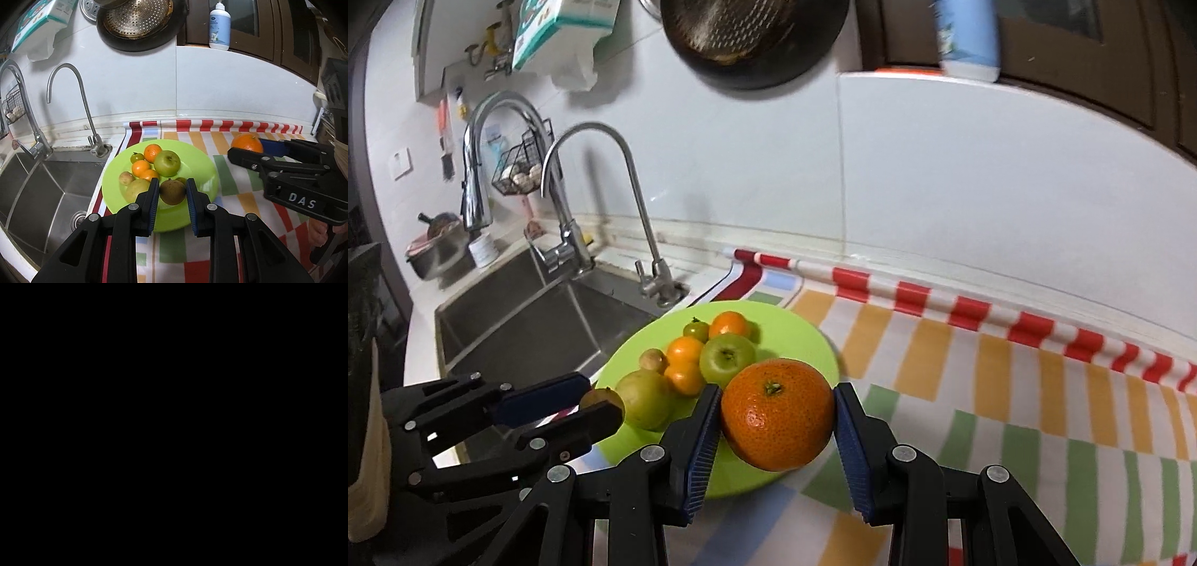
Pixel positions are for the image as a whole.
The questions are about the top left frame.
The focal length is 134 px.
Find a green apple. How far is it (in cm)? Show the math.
Location: (167, 163)
Endpoints: (154, 158), (179, 169)
Apparent size = √((179 - 154)² + (169 - 158)²) = 27 px
Physical size ≈ 4.9 cm
Distance from the camera = focal length × physical size / apparent size = 134 × 4.9 / 27 = 24.3 cm
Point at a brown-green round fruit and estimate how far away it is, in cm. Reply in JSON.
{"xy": [173, 191], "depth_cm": 11.2}
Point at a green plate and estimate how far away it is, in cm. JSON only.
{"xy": [202, 172], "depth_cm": 25.6}
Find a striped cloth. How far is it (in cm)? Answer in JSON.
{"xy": [239, 191], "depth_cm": 22.6}
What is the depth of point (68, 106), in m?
0.345
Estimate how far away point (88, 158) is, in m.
0.334
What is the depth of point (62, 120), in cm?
37.0
